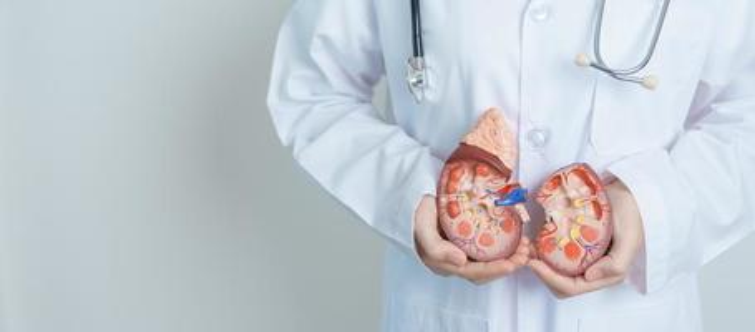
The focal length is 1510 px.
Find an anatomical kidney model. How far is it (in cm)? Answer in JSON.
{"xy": [483, 191], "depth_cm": 158.0}
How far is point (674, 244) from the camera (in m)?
1.63
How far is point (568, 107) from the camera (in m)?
1.67
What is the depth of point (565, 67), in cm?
166.3
